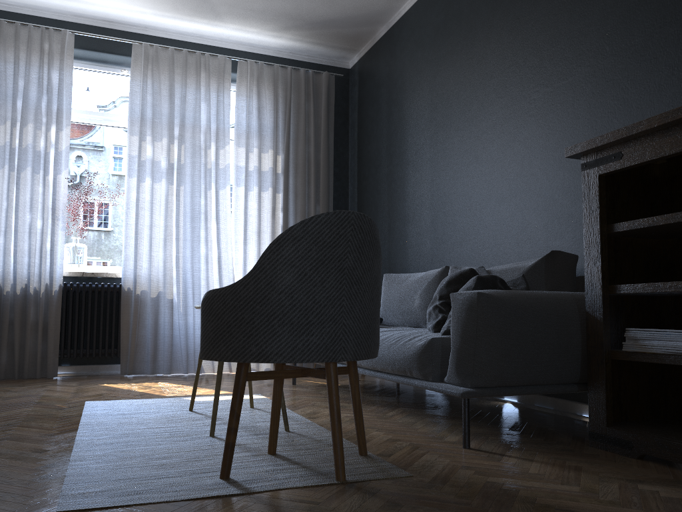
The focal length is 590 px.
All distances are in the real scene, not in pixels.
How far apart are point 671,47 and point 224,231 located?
359 cm

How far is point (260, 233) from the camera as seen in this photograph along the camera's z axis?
5.22 meters

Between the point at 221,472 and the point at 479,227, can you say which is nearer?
the point at 221,472

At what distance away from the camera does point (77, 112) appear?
5.12 m

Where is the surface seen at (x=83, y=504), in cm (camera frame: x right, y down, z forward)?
(-67, 62, 153)

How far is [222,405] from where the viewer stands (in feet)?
10.6

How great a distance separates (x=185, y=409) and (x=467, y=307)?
1657 mm

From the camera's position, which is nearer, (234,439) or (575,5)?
(234,439)

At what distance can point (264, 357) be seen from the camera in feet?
5.69

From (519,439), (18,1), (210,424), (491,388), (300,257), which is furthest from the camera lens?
(18,1)

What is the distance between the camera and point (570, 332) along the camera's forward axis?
232 cm

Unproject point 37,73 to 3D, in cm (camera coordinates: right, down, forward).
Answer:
(-241, -152, 469)

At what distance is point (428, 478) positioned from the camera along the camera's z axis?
1.81 metres

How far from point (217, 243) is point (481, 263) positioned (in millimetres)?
2369

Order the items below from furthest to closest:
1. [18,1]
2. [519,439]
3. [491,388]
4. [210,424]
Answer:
[18,1] → [210,424] → [519,439] → [491,388]

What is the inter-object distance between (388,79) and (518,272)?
2819 millimetres

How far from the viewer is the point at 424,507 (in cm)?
154

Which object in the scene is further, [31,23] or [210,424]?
[31,23]

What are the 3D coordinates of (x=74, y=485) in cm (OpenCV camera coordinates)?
(-77, 63, 170)

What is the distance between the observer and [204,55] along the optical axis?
5191mm

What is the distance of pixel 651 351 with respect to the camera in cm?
205

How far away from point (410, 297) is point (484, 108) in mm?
1274

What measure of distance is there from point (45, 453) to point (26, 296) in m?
2.84
